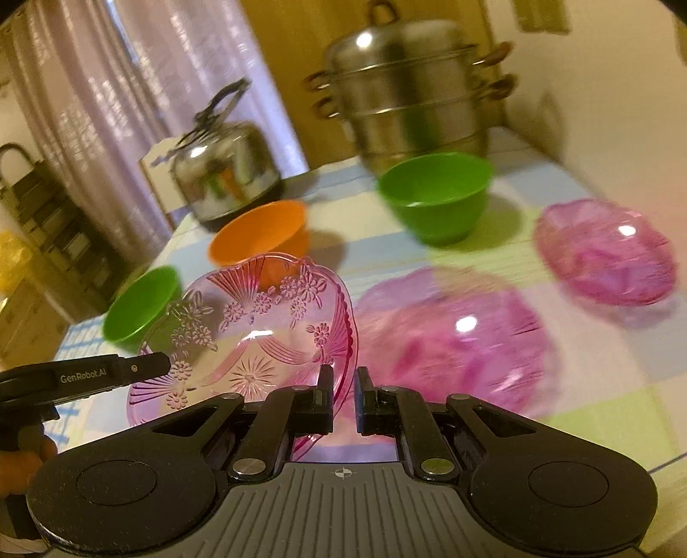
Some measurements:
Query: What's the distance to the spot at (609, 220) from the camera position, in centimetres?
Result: That's 28.1cm.
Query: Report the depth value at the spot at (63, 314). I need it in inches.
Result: I'd estimate 57.0in.
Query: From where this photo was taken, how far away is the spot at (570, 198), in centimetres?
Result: Depth: 37.4cm.
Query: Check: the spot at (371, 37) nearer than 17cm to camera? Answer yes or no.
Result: No
